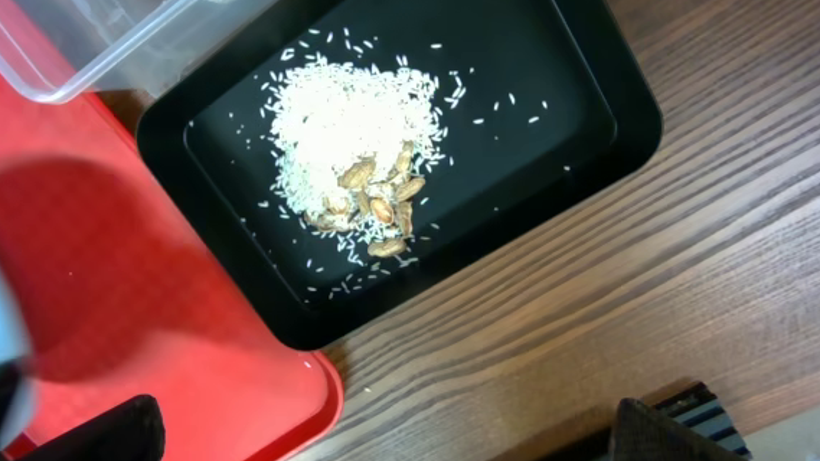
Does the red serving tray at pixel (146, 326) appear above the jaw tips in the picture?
yes
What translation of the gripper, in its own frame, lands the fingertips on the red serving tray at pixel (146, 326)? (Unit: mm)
left 192, down 138, forward 237
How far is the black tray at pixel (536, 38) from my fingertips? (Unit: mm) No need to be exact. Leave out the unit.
264
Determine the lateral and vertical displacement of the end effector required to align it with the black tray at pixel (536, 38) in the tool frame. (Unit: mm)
right 90, up 70
